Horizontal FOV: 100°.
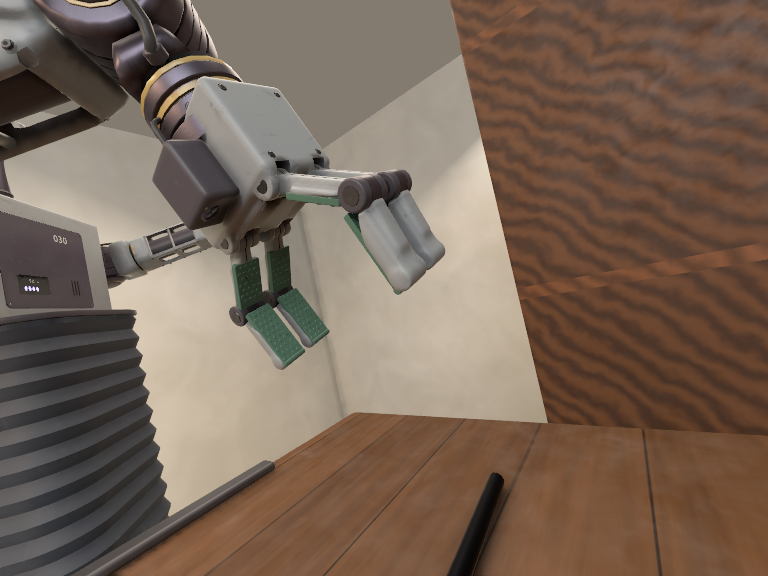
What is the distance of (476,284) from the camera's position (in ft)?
6.421

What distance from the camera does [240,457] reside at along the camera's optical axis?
205.1 cm

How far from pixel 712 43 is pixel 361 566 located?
0.807m

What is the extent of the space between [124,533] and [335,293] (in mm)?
2106

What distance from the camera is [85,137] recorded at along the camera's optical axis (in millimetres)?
1744

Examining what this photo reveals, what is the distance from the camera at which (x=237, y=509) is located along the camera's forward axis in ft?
1.500

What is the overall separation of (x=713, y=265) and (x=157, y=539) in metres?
0.869

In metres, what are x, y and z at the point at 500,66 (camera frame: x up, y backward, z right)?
(0.435, -0.628, 0.229)

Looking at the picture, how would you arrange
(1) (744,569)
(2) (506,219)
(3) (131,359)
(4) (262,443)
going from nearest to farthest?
(1) (744,569)
(2) (506,219)
(3) (131,359)
(4) (262,443)

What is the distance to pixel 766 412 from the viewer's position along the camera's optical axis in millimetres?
464

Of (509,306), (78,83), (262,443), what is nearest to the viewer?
(78,83)

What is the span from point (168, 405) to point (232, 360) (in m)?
0.426

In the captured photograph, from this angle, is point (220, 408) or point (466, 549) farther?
point (220, 408)

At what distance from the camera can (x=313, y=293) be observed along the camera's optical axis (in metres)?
2.781

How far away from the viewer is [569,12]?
0.554 metres

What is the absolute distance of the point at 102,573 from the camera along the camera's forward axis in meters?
0.370

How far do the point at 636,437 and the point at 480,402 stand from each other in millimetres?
1706

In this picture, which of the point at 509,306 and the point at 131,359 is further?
the point at 509,306

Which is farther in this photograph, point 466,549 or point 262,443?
point 262,443

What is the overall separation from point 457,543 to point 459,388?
6.163 ft

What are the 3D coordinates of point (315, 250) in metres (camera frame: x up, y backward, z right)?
(0.326, -2.779, -0.595)

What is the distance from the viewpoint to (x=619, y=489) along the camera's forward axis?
33.7cm

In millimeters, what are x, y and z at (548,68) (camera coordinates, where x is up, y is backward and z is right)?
(399, -581, 299)
